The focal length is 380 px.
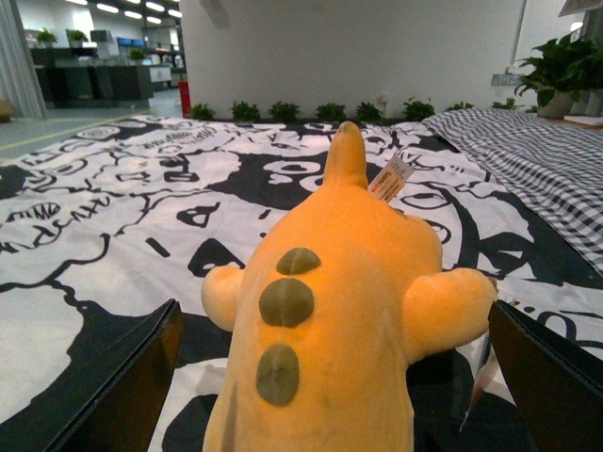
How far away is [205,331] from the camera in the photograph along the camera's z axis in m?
0.320

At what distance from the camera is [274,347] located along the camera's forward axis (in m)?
0.138

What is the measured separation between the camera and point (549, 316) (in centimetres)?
31.9

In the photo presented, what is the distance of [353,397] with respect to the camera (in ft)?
0.461

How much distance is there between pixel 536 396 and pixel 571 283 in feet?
1.227

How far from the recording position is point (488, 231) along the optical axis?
1.657 feet

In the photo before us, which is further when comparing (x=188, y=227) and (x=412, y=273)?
(x=188, y=227)

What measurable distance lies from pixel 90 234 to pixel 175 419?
0.358 metres

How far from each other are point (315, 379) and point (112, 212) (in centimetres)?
54.6

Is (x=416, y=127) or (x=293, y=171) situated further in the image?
(x=416, y=127)

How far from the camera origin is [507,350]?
0.094m

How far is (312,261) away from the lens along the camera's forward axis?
0.558 feet

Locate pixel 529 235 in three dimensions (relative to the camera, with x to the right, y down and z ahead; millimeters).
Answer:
(295, 7, 482)

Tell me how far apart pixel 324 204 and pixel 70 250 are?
37.2 centimetres

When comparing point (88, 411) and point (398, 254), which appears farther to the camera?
point (398, 254)

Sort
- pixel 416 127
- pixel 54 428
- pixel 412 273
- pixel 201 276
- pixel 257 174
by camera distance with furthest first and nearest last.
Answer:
pixel 416 127 → pixel 257 174 → pixel 201 276 → pixel 412 273 → pixel 54 428

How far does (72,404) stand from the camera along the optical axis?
6.6 centimetres

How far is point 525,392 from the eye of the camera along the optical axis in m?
0.087

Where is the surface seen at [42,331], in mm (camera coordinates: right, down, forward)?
(-223, 88, 320)

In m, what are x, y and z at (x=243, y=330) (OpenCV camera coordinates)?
(-0.025, 0.044, 0.164)

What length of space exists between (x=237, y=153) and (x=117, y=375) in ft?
3.011

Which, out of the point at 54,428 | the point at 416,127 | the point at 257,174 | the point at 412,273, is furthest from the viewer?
the point at 416,127
